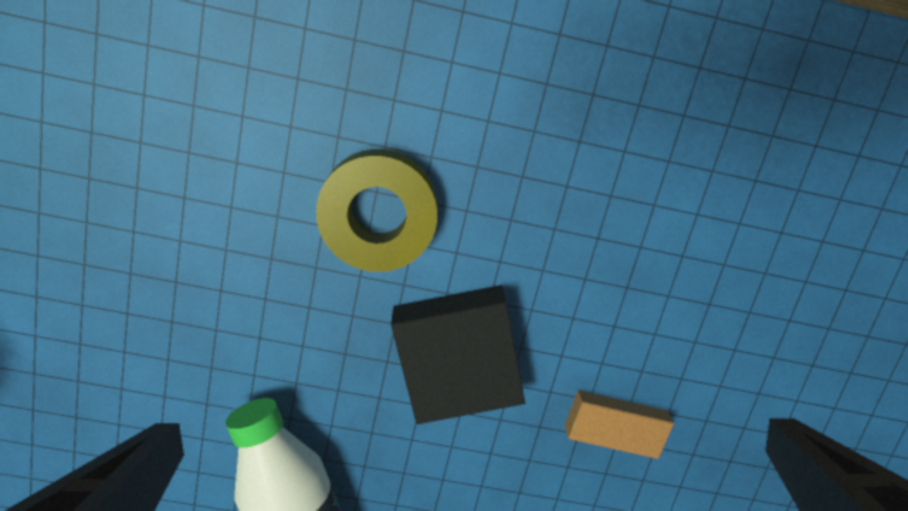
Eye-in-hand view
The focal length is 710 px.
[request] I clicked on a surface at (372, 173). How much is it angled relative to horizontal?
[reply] about 0 degrees
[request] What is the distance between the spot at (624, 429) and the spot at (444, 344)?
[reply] about 12.9 cm
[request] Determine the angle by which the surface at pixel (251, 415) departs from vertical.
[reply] about 0 degrees
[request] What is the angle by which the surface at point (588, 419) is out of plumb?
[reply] about 90 degrees
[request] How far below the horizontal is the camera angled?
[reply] about 70 degrees
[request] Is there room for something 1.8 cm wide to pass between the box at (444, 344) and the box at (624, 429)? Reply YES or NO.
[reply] YES
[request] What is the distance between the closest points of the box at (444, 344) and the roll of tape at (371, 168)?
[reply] about 2.9 cm
